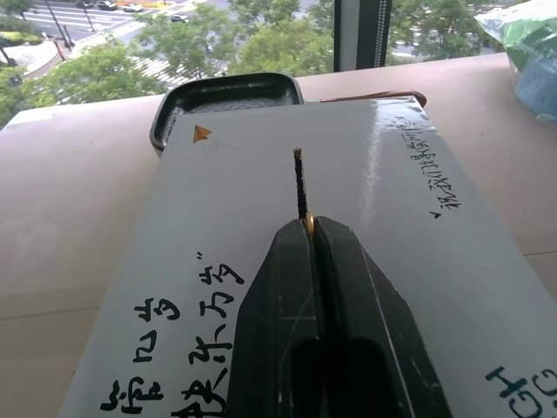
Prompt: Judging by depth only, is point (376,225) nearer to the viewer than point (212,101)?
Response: Yes

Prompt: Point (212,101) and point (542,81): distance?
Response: 0.398 m

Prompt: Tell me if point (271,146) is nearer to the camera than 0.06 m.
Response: No

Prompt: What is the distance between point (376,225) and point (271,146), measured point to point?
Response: 0.058 m

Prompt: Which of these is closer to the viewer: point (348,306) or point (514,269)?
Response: Point (348,306)

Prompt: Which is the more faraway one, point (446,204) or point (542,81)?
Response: Point (542,81)

